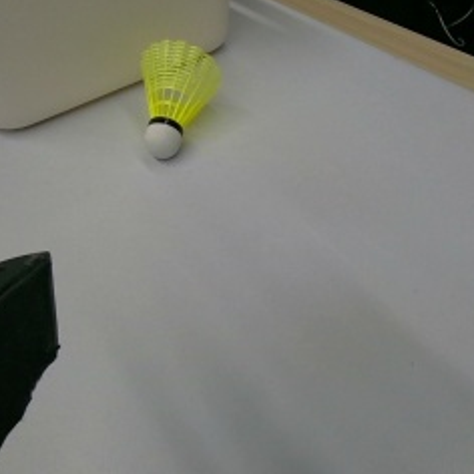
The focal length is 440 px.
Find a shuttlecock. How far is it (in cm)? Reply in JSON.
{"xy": [175, 91], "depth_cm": 32.0}
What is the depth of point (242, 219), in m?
0.284
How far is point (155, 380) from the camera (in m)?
0.217
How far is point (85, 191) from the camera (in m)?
0.307
